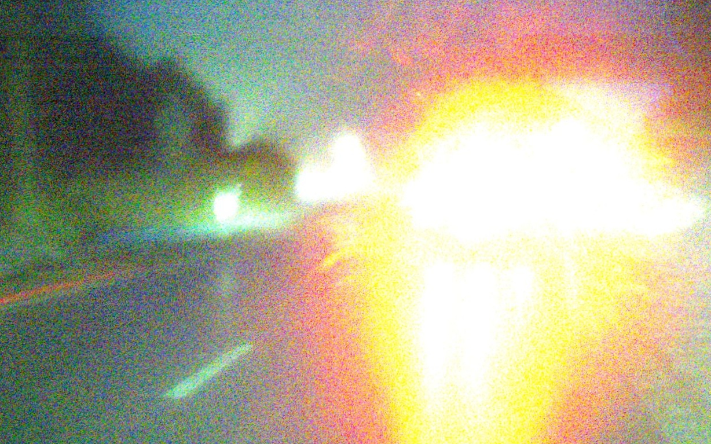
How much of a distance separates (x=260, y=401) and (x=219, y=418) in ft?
2.18

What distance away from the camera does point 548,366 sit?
49.8ft

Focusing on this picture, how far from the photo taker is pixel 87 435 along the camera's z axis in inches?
441

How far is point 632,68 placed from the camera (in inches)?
2576

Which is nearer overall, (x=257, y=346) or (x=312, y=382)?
(x=312, y=382)

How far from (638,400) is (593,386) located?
862mm

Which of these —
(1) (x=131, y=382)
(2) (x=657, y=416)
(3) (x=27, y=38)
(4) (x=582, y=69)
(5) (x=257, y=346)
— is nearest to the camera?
(2) (x=657, y=416)

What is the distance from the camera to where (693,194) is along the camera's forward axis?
2133 inches

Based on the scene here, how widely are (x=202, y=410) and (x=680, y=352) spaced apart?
4.45 metres

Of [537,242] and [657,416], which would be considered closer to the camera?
[657,416]

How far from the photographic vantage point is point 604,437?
11.4 metres

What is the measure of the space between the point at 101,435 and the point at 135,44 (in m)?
67.4

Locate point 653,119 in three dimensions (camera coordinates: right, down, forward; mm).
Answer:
(9847, -3359, 65338)

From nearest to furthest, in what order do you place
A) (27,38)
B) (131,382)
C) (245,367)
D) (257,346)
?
(131,382), (245,367), (257,346), (27,38)

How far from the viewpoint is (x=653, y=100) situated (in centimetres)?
6529

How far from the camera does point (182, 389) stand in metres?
13.4

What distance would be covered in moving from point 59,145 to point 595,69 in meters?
43.8

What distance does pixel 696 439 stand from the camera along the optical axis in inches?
443

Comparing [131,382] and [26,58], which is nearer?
[131,382]

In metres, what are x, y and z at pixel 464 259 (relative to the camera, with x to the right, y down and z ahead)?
(1.78, 0.60, 32.53)

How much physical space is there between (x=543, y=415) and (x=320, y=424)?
1581 mm

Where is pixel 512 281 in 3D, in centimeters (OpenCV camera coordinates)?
(257, 96, 3256)

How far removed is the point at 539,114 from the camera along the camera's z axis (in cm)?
7367
